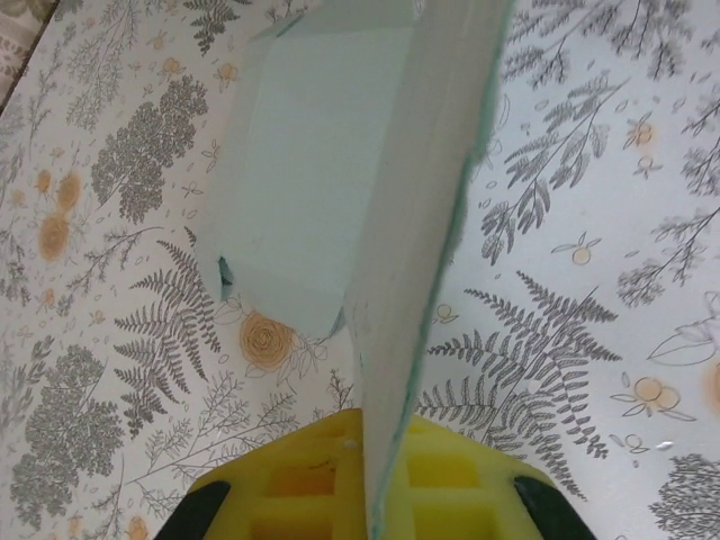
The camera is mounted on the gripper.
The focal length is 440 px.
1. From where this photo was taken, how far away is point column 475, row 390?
Looks like 227mm.
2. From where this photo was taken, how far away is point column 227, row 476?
Looks like 66mm.
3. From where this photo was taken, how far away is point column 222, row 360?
Looks like 293mm.
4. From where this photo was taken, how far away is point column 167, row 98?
Looks like 338mm.
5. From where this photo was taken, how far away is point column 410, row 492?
Looks like 62mm.
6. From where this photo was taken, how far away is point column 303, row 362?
Looks like 269mm.
